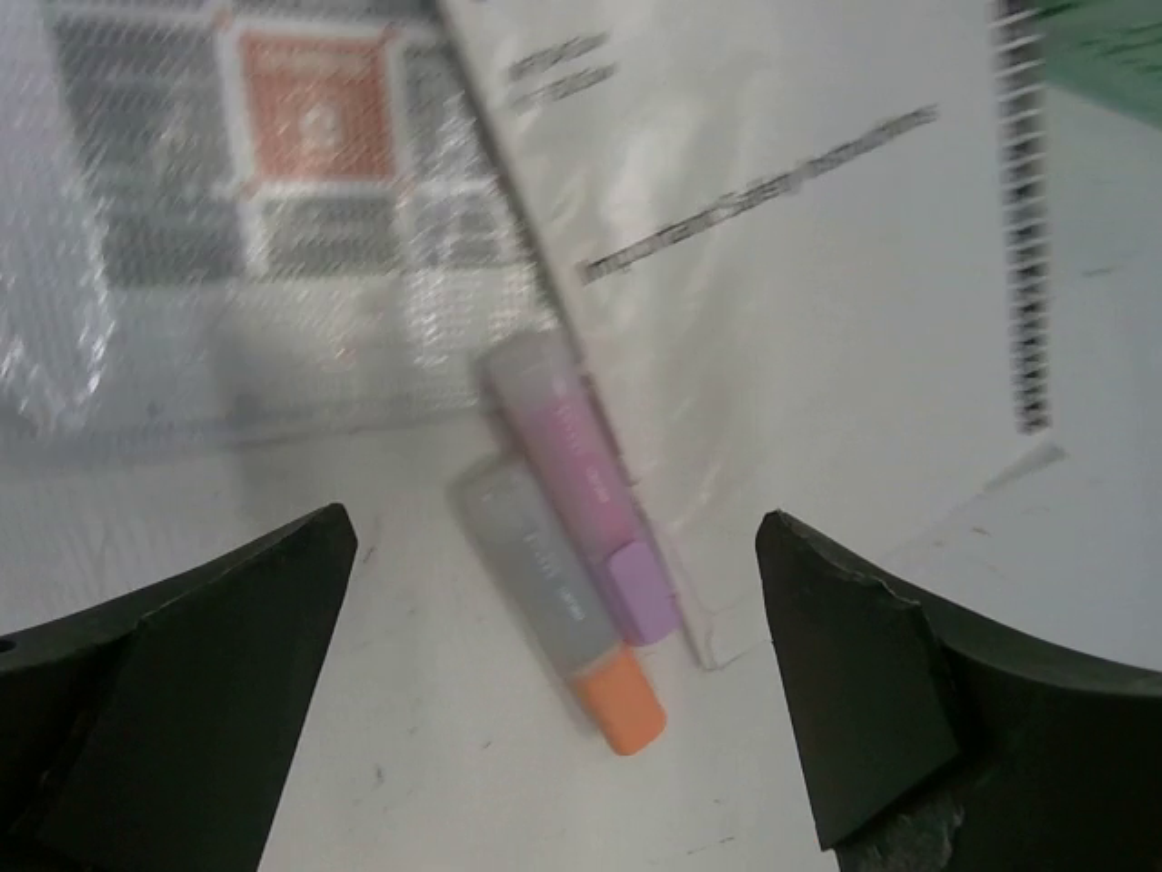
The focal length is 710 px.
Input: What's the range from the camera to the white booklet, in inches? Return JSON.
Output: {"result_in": 8.8}
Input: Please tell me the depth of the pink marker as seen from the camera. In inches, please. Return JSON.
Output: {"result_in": 8.4}
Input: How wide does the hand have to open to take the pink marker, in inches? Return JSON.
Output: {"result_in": 0.9}
